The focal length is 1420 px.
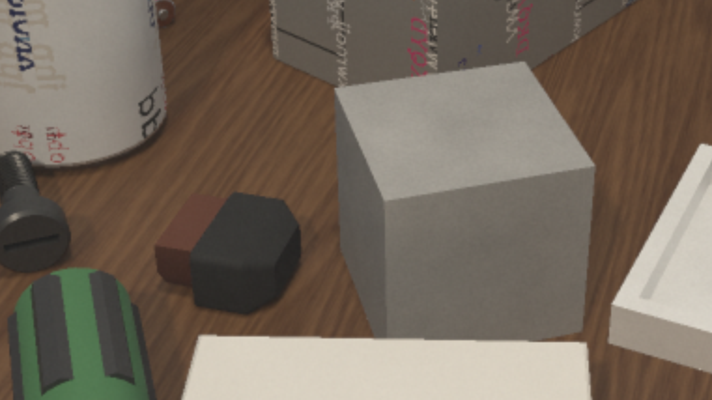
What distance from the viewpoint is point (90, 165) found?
40.6 centimetres

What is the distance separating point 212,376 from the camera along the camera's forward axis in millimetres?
293

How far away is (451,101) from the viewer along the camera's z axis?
340 millimetres

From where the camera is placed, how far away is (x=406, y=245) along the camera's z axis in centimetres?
31.6

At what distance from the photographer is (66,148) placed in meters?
0.399

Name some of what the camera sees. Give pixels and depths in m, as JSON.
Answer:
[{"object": "plug", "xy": [230, 249], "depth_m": 0.348}]
